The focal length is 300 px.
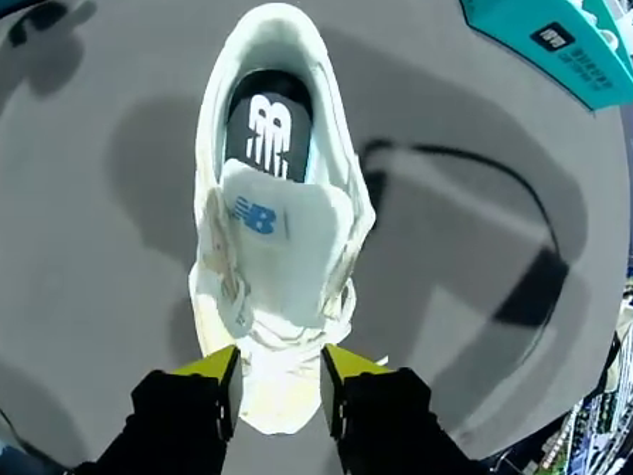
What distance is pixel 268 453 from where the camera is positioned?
0.248 meters

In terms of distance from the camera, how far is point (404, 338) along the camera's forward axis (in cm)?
27.2

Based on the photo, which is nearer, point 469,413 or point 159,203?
point 159,203

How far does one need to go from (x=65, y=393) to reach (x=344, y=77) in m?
0.420

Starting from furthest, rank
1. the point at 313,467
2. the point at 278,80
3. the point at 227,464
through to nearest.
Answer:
the point at 313,467, the point at 227,464, the point at 278,80

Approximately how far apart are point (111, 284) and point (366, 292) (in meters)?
0.222

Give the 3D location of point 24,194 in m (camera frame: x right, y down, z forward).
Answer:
(-0.274, -0.042, 0.182)

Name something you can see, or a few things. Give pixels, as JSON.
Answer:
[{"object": "shoe", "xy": [276, 265]}]

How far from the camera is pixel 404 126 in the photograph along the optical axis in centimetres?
26.0

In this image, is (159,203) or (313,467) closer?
(159,203)

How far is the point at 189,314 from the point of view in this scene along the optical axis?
22.6cm

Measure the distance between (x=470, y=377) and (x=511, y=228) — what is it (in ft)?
0.591

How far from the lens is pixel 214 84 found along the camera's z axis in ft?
0.466

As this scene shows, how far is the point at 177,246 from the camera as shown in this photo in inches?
8.74

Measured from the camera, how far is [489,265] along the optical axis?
0.292m

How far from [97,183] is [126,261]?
0.073 meters

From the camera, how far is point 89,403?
0.204 metres

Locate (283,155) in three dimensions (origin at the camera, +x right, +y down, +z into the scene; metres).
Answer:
(-0.021, -0.055, 0.195)
